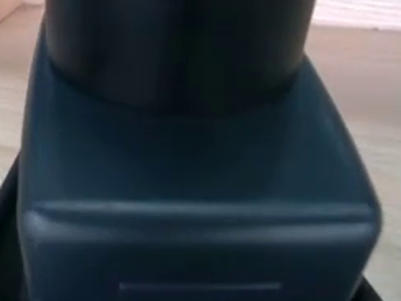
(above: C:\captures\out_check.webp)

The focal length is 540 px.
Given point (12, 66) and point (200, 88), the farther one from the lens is point (12, 66).
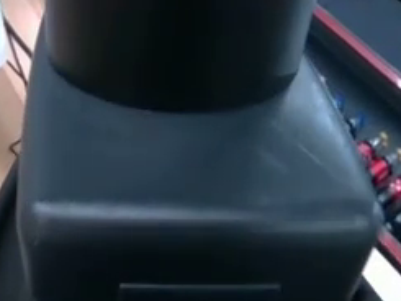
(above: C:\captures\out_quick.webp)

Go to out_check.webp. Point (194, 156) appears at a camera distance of 6.2cm.
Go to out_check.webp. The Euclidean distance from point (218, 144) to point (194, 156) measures 0.4cm.
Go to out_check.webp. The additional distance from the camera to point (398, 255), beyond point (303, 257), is 20.1cm.
